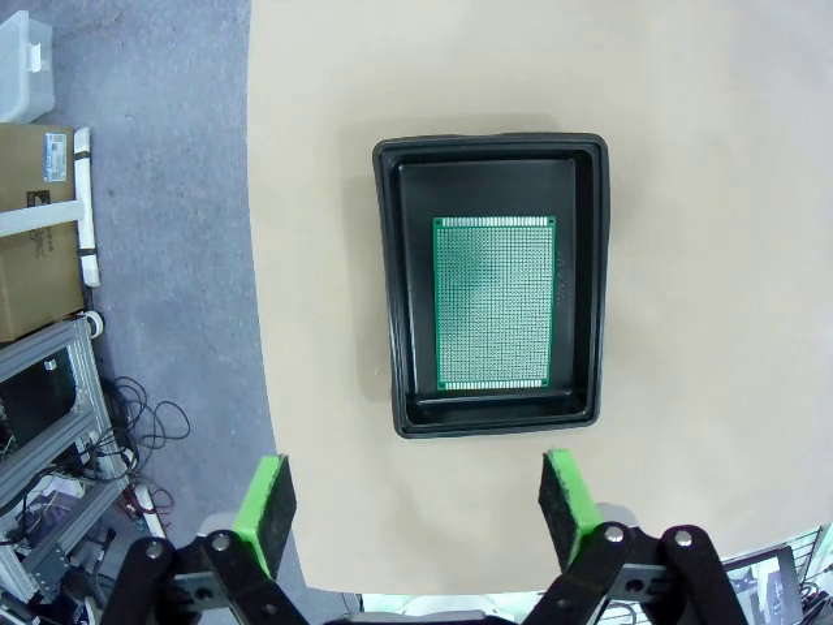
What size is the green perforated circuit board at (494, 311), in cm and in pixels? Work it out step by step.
True span ~ 11.8 cm
Edge pixels: (494, 218), (494, 388)
Span in pixels = 388 - 218 = 170 px
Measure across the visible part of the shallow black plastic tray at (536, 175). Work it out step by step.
True span ~ 13.5 cm
Edge pixels: (386, 289), (604, 276)
Span in pixels = sqrt((604 - 386)**2 + (289 - 276)**2) = 218 px
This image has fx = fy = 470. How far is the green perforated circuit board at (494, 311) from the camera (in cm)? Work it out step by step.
Depth = focal length * true span / span in pixels = 470 * 11.8 / 170 = 32.6 cm
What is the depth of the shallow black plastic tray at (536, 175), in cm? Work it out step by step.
Depth = focal length * true span / span in pixels = 470 * 13.5 / 218 = 29.1 cm
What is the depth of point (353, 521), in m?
0.371
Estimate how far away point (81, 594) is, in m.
1.283
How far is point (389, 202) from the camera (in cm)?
26.6
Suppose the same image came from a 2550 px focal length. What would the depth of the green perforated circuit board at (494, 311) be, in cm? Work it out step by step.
Depth = focal length * true span / span in pixels = 2550 * 11.8 / 170 = 177.0 cm
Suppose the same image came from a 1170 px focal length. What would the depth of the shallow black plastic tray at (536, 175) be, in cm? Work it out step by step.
Depth = focal length * true span / span in pixels = 1170 * 13.5 / 218 = 72.5 cm
